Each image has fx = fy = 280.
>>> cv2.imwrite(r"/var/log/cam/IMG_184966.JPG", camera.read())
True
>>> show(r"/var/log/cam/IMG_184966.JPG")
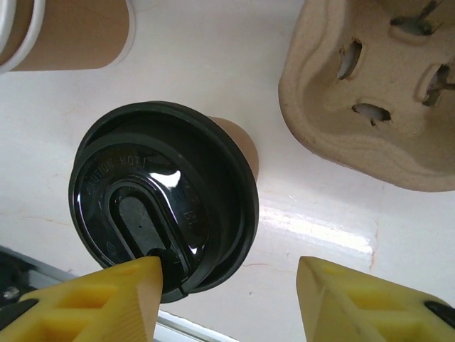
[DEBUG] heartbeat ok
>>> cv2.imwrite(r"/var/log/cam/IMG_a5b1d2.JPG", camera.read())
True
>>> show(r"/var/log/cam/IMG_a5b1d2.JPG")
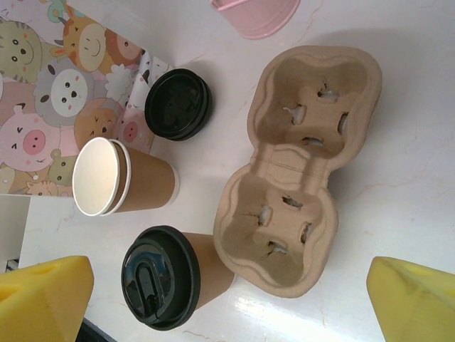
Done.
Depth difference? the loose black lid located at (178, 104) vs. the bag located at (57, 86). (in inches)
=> Roughly 3.0 inches.
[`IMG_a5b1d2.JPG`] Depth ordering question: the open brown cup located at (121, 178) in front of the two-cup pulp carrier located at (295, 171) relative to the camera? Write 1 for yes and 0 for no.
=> 0
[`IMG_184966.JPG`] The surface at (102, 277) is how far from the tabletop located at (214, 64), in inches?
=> Just about 6.3 inches.
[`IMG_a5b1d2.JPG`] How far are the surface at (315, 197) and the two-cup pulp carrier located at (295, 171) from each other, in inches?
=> Approximately 1.1 inches.
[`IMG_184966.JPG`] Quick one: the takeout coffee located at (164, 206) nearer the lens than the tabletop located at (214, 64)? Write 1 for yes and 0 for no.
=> 1
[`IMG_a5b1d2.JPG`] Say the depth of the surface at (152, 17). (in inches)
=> I'd estimate 18.2 inches.
